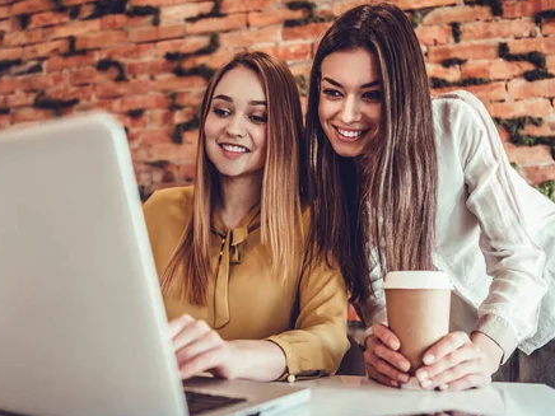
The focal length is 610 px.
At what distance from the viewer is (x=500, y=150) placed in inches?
52.6

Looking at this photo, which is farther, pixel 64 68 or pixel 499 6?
pixel 64 68

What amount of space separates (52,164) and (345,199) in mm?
981

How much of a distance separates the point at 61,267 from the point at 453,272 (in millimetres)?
1117

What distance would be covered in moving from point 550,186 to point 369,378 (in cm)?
154

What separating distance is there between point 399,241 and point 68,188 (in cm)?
93

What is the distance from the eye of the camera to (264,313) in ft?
4.27

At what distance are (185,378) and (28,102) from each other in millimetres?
2286

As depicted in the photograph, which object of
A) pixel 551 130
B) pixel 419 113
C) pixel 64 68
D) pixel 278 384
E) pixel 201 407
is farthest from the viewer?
pixel 64 68

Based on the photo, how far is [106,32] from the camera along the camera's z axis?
2664 mm

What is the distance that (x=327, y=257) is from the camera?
1287 millimetres

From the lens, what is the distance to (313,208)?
4.56ft

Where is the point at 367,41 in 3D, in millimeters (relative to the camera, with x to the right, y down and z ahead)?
(188, -351, 1309)

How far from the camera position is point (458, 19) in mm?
2294

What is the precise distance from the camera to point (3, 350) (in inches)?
20.9

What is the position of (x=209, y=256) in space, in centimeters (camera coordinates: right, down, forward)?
(-16, 11, 140)

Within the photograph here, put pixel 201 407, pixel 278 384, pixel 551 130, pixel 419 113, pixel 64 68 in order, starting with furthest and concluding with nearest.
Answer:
pixel 64 68, pixel 551 130, pixel 419 113, pixel 278 384, pixel 201 407

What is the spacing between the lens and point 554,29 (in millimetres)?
2223

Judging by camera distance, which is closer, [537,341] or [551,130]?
[537,341]

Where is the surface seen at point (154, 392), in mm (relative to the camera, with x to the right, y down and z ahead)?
(-93, 140, 455)

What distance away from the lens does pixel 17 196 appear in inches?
18.3

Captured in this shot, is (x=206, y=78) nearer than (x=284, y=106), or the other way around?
(x=284, y=106)

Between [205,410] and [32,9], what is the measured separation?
8.83ft
